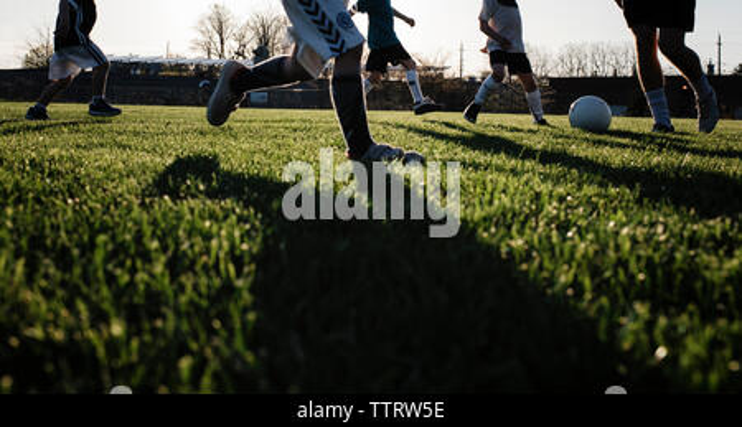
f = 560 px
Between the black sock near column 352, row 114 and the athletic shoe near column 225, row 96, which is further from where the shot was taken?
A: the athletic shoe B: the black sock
A
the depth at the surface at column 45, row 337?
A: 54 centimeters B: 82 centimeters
B
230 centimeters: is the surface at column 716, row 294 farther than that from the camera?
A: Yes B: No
B
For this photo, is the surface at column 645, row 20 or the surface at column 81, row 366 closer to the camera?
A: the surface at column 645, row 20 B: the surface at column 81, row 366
B
